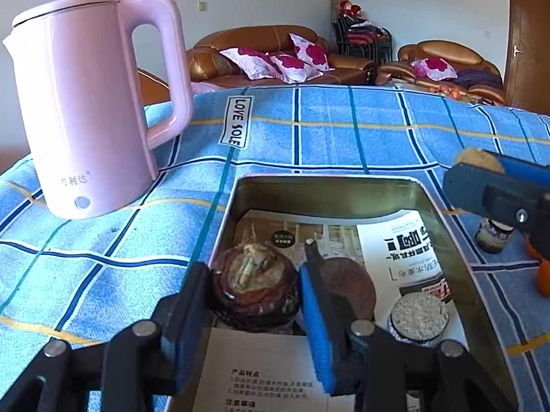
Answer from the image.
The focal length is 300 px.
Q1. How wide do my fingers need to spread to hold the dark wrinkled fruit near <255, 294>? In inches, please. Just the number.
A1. 1.3

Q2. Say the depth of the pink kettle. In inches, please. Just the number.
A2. 8.7

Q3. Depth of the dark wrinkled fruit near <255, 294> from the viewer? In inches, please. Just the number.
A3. 4.1

